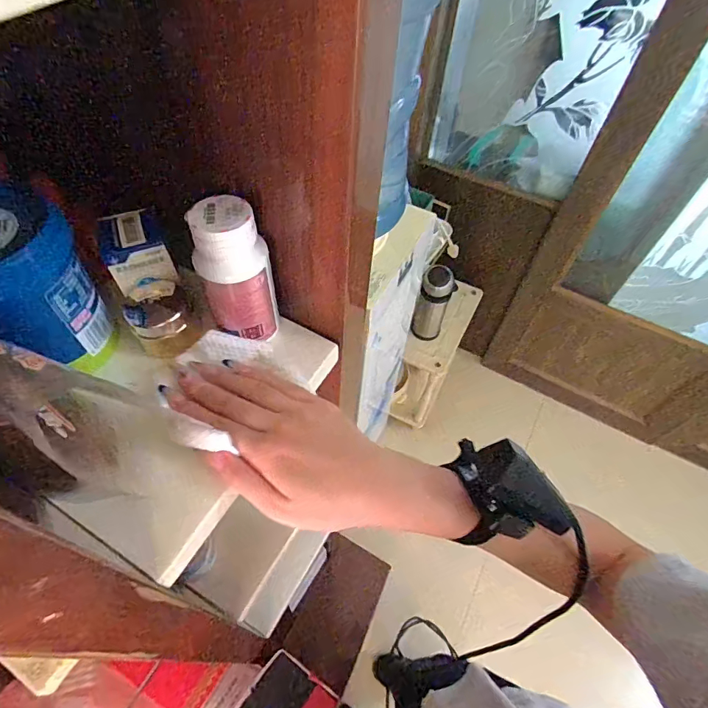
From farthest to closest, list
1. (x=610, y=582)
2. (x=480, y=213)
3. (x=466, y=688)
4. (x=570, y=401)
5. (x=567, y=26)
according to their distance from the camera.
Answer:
(x=570, y=401) > (x=480, y=213) > (x=567, y=26) > (x=466, y=688) > (x=610, y=582)

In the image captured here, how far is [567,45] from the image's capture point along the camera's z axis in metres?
1.010

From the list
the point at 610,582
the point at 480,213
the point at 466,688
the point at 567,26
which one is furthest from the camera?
the point at 480,213

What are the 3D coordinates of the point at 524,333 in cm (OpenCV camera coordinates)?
(63.5, -7.8, 161.7)

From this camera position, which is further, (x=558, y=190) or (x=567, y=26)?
(x=558, y=190)

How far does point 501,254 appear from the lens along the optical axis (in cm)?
145.0

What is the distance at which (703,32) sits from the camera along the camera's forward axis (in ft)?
2.814

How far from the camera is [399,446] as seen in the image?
1.584m

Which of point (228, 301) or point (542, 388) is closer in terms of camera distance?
point (228, 301)

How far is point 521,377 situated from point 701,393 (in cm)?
56.2

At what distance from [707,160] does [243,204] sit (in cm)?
132.1

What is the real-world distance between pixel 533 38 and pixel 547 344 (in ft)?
3.137

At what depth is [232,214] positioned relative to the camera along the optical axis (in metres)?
0.263

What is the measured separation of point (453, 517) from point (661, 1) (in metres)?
1.122

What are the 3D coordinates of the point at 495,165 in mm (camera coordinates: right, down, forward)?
(419, -558, 1283)

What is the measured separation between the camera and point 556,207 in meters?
1.216

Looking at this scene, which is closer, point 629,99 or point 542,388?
point 629,99

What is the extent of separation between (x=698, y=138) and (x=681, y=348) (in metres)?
0.602

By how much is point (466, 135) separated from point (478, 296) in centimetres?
50.4

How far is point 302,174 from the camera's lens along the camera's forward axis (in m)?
0.308

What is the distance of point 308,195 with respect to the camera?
0.312 meters

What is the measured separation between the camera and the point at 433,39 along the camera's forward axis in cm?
109.6

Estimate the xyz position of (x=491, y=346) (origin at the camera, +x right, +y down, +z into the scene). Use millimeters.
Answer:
(548, -31, 1724)
